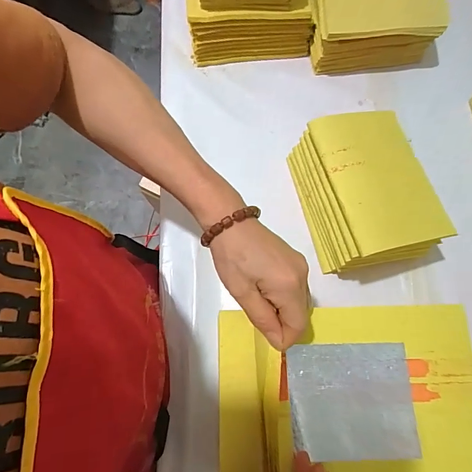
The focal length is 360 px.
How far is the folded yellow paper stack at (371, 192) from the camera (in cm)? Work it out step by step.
Endpoints: (344, 113), (392, 261)
Actual size ≈ 17.8 cm
Size in the image = sqrt((392 - 344)^2 + (261 - 113)^2) = 156 px
Depth = focal length * actual size / size in the image = 360 * 17.8 / 156 = 41.1 cm
